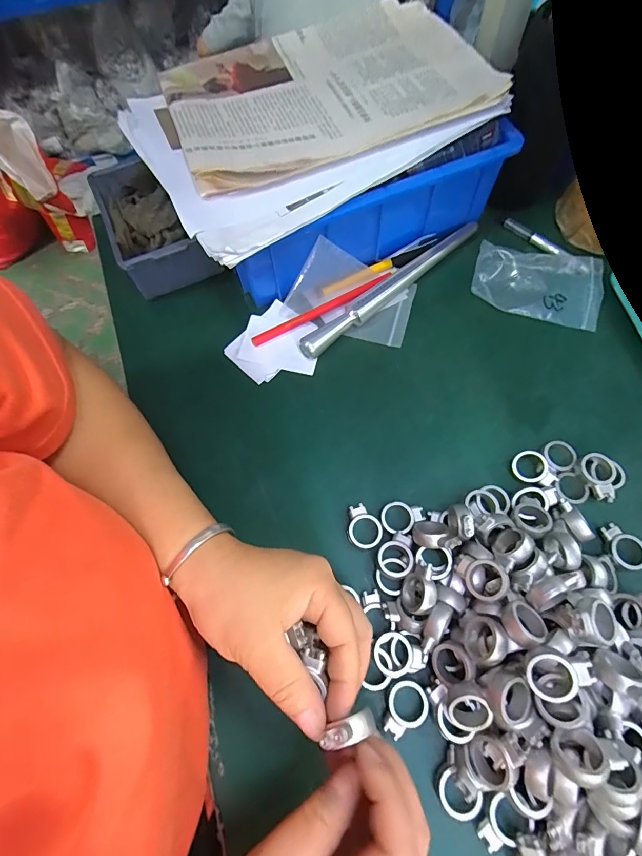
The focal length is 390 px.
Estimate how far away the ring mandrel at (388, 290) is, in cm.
38.8
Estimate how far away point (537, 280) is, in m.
0.38
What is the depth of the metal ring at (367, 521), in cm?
30.0
